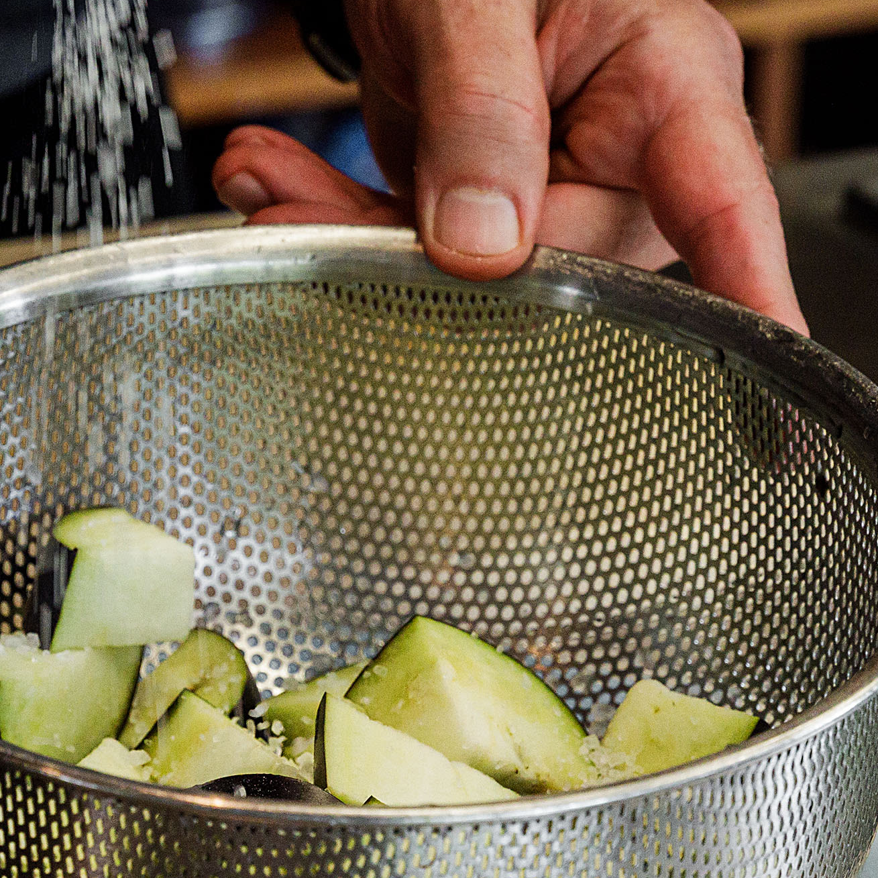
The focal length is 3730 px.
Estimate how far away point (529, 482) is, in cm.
72.9
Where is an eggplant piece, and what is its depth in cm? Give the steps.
Location: (473, 707)
Opposite edges: (376, 656), (593, 777)
Span in pixels = √((593 − 376)² + (777 − 656)²) = 248 px
Real span ≈ 4.3 cm
Distance from the camera = focal length × real span / span in pixels = 3730 × 4.3 / 248 = 64.7 cm
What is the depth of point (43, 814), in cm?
54.4
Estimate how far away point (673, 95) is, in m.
0.744
